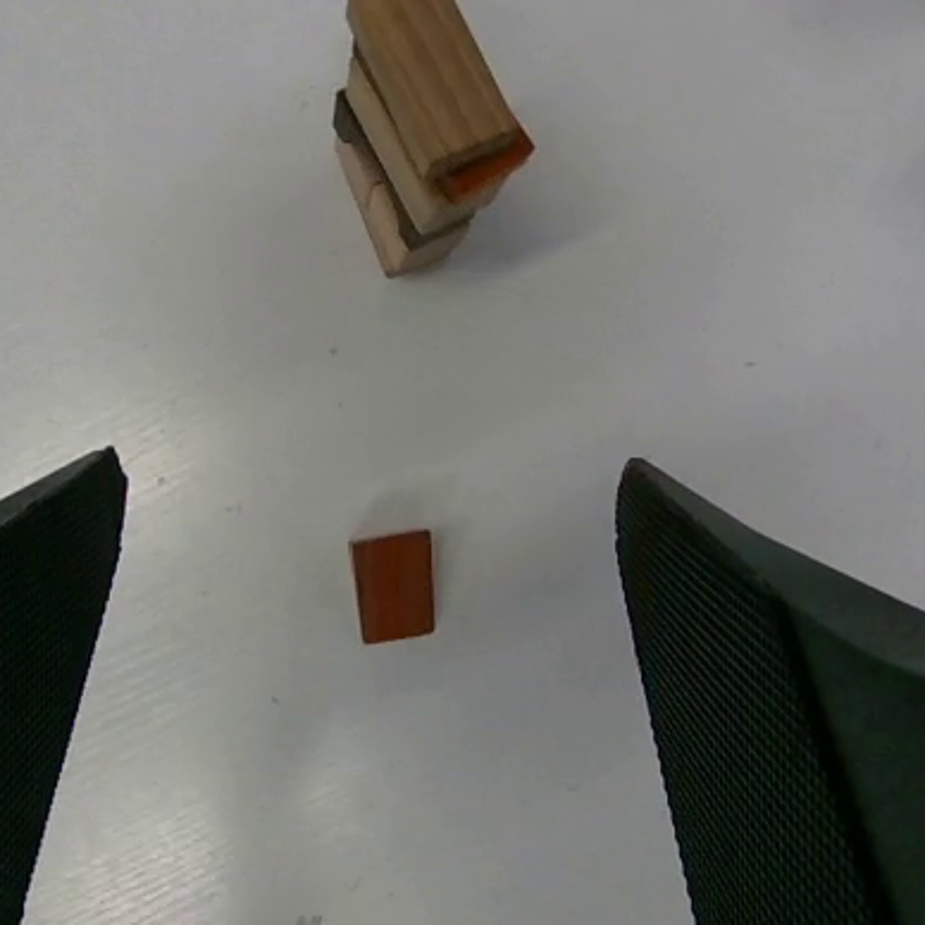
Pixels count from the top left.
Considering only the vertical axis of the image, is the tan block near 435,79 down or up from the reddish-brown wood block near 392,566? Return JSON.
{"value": "up"}
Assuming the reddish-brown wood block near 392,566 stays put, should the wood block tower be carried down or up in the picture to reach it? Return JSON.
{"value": "down"}
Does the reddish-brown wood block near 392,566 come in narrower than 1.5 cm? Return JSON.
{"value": false}
